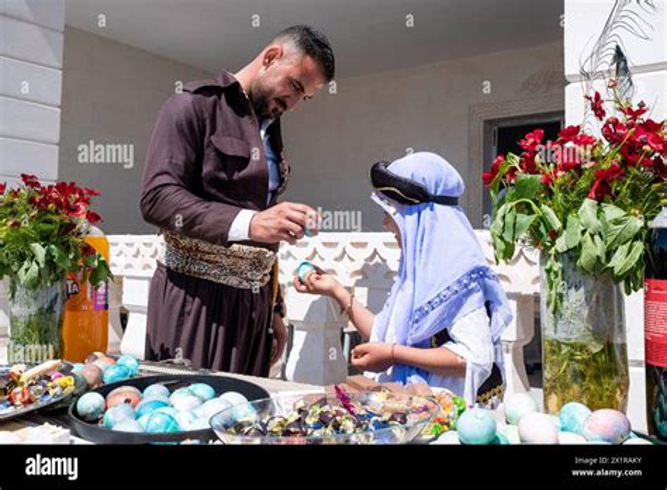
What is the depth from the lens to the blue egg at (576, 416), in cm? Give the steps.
Edge pixels: (579, 402), (567, 431)
Real size across the view ≈ 4.0 cm
Size in pixels = √((579 − 567)² + (431 − 402)²) = 31 px
Focal length ≈ 600 px
Distance from the camera = focal length × real size / size in pixels = 600 × 4.0 / 31 = 77.4 cm
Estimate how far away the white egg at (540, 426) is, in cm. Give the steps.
Edge pixels: (517, 429), (558, 429)
Real size across the view ≈ 4.9 cm
Size in pixels = 558 − 517 = 41 px
Distance from the camera = focal length × real size / size in pixels = 600 × 4.9 / 41 = 71.7 cm
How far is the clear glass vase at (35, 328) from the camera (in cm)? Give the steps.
Edge pixels: (38, 288), (38, 363)
Real size across the view ≈ 17.8 cm
Size in pixels = 363 − 288 = 75 px
Distance from the camera = focal length × real size / size in pixels = 600 × 17.8 / 75 = 142.4 cm
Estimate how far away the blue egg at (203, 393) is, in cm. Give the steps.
Edge pixels: (192, 383), (212, 398)
Real size across the view ≈ 4.2 cm
Size in pixels = √((212 − 192)² + (398 − 383)²) = 25 px
Distance from the camera = focal length × real size / size in pixels = 600 × 4.2 / 25 = 100.8 cm
